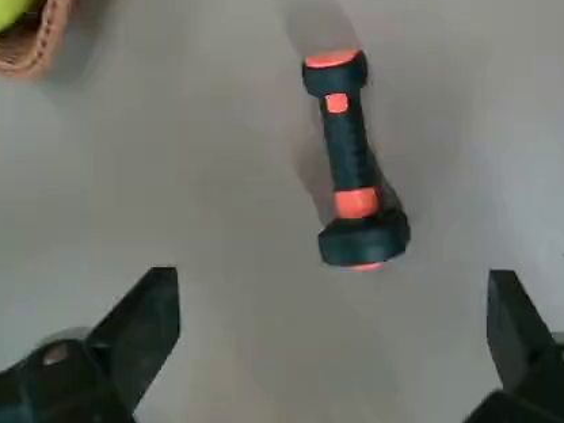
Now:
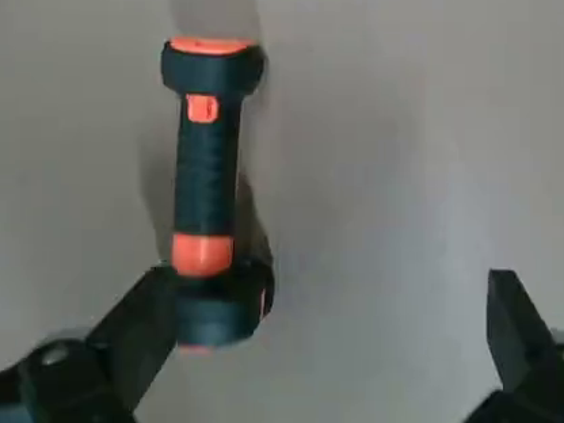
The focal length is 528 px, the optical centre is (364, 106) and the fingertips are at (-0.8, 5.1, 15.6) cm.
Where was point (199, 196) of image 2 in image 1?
[348, 163]
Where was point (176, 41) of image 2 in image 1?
[310, 61]
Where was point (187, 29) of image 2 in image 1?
[305, 50]
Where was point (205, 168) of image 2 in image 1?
[348, 144]
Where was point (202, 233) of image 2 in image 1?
[355, 188]
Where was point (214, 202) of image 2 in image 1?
[359, 166]
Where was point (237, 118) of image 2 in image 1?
[360, 106]
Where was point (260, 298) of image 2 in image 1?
[403, 227]
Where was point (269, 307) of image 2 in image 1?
[409, 236]
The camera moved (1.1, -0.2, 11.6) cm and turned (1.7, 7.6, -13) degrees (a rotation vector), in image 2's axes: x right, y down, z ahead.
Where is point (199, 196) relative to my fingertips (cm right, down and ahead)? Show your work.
Same point in image 1: (348, 163)
Lens distortion: small
Corrected for the turn = (348, 163) rotated by (-1.7, -7.6, 13) degrees = (263, 167)
Shift in x = 263 - 199 = 64 px
Pixels from centre = 263 - 364 = -101 px
Depth = (focal length * move right - pixels from centre * move ahead) / shift = (528 * 1.1 - (-101) * 11.6) / 64 = (580.8 - (-1171.6)) / 64 = 1752.4 / 64 = 27.4 cm
Right of the camera = (x - centre x) * depth / focal length = (199 - 364) * 27.4 / 528 = -8.6 cm
Down from the camera = (y - centre y) * depth / focal length = (196 - 106) * 27.4 / 528 = 4.7 cm
From the fingertips = (right, down, depth) - fingertips = (-8.6, 4.7, 27.4) - (-0.8, 5.1, 15.6) = (-7.8, -0.4, 11.8) cm
Between the fingers? no
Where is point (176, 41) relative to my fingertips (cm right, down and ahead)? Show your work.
Same point in image 1: (310, 61)
Lens distortion: small
Corrected for the turn = (310, 61) rotated by (-1.7, -7.6, 13) degrees = (249, 57)
Shift in x = 249 - 176 = 73 px
Pixels from centre = 249 - 364 = -115 px
Depth = (focal length * move right - pixels from centre * move ahead) / shift = (528 * 1.1 - (-115) * 11.6) / 73 = (580.8 - (-1334)) / 73 = 1914.8 / 73 = 26.2 cm
Right of the camera = (x - centre x) * depth / focal length = (176 - 364) * 26.2 / 528 = -9.3 cm
Down from the camera = (y - centre y) * depth / focal length = (41 - 106) * 26.2 / 528 = -3.2 cm
From the fingertips = (right, down, depth) - fingertips = (-9.3, -3.2, 26.2) - (-0.8, 5.1, 15.6) = (-8.5, -8.3, 10.6) cm
Between the fingers? no
